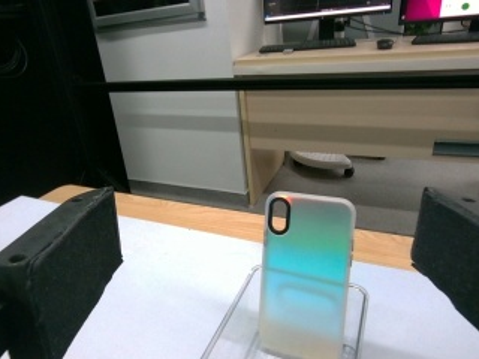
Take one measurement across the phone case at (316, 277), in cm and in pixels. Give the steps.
Real span ≈ 7.1 cm
Endpoints: (262, 272), (347, 280)
Span in the image = √((347 − 262)² + (280 − 272)²) = 85 px
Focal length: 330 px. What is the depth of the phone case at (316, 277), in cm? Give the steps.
Depth = focal length × real span ÷ span in the image = 330 × 7.1 ÷ 85 = 27.6 cm
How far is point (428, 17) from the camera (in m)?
1.385
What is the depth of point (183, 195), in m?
1.878
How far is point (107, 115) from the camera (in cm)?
153.6
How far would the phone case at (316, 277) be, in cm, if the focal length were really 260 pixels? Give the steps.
Depth = focal length × real span ÷ span in the image = 260 × 7.1 ÷ 85 = 21.7 cm
